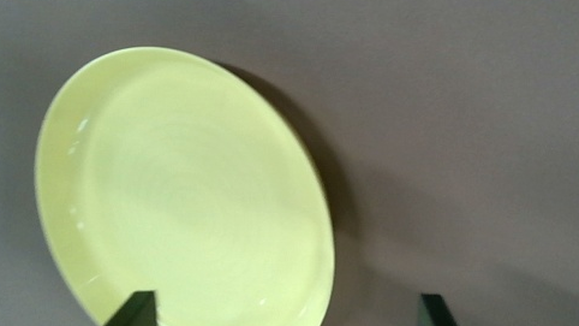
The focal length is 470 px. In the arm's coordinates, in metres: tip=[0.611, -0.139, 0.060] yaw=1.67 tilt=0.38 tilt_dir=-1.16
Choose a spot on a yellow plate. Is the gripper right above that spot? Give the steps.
Yellow plate: at (178, 189)
Spot straight below the gripper: (335, 250)
Gap right in the image ~ -0.091 m
Gap up in the image ~ 0.014 m
Image right, in the arm's axes = (cos(yaw), sin(yaw)) = (cos(1.67), sin(1.67)) = (-0.099, 0.995)
Image up, in the arm's axes = (-sin(yaw), cos(yaw)) = (-0.995, -0.099)
Move = gap right * image right + gap up * image up = -0.091 * (-0.099, 0.995) + 0.014 * (-0.995, -0.099) = (-0.005, -0.092) m
Target = tip + move = (0.611, -0.139) + (-0.005, -0.092) = (0.606, -0.231) m
Length of the move = sqrt((-0.005)**2 + (-0.092)**2) = 0.092 m
Lined up (within 0.02 m)? 0.092 >= 0.02, so no
